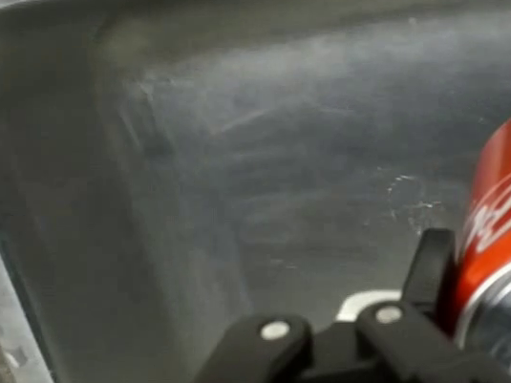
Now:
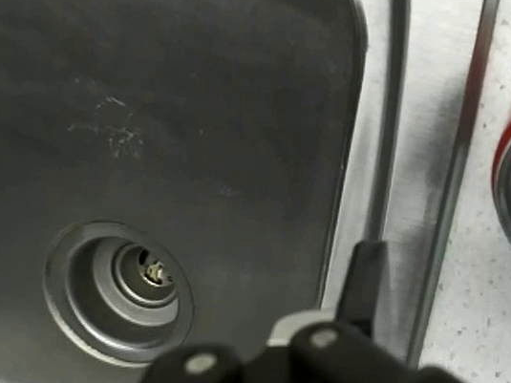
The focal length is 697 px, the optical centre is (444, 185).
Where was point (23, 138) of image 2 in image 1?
[321, 250]
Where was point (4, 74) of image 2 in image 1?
[288, 194]
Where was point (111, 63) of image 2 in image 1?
[391, 141]
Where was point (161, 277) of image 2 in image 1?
hidden
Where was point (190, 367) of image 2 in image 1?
on the gripper
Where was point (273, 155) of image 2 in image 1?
out of view
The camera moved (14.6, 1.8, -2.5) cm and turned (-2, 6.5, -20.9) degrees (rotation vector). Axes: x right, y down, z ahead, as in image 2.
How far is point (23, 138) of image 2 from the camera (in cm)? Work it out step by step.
Same point in image 1: (321, 250)
Lens distortion: small
Corrected for the turn = (321, 250) rotated by (2, -6.5, 20.9) degrees = (228, 164)
Shift in x = 228 - 23 = 205 px
Pixels from centre = 228 - 444 = -216 px
Depth = (focal length · move right - pixels from centre · move ahead) / shift = (697 · 14.6 - (-216) · (-2.5)) / 205 = (10176.2 - 540) / 205 = 9636.2 / 205 = 47.0 cm
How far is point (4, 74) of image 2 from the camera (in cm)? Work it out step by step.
Same point in image 1: (288, 194)
Lens distortion: small
Corrected for the turn = (288, 194) rotated by (2, -6.5, 20.9) degrees = (216, 97)
Shift in x = 216 - 4 = 212 px
Pixels from centre = 216 - 444 = -228 px
Depth = (focal length · move right - pixels from centre · move ahead) / shift = (697 · 14.6 - (-228) · (-2.5)) / 212 = (10176.2 - 570) / 212 = 9606.2 / 212 = 45.3 cm
